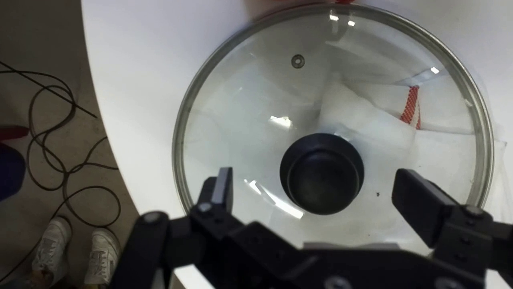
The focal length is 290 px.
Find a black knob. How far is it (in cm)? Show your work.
Position in the image: (321, 167)
Edge pixels: (286, 151), (357, 194)
Apparent span = √((357 − 286)² + (194 − 151)²) = 83 px
True span ≈ 5.8 cm
Depth = focal length × true span ÷ apparent span = 290 × 5.8 ÷ 83 = 20.3 cm
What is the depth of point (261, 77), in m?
0.25
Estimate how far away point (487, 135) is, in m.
0.23
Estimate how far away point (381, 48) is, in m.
0.23
